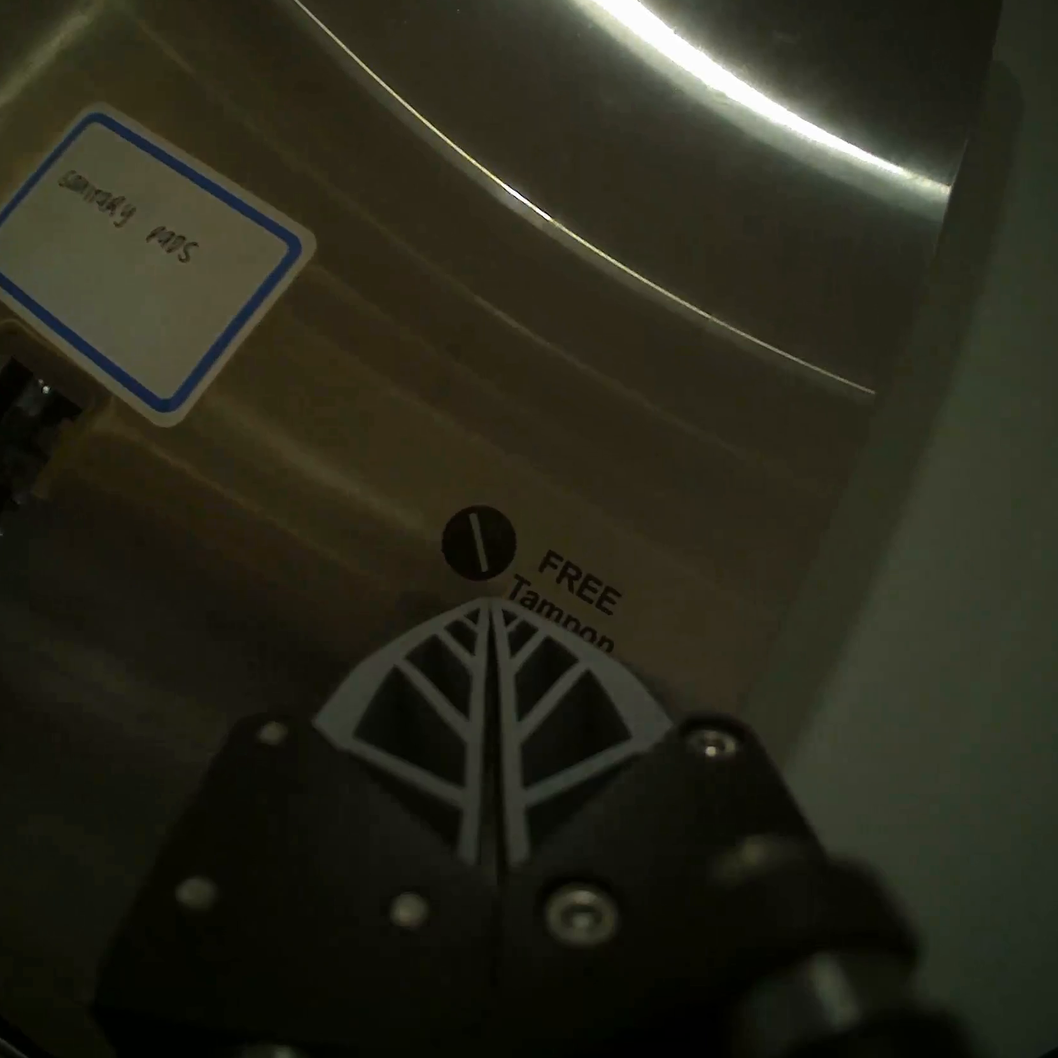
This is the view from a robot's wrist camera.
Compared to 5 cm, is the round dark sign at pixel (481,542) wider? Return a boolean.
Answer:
false
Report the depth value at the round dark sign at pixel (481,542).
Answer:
0.156 m or so.
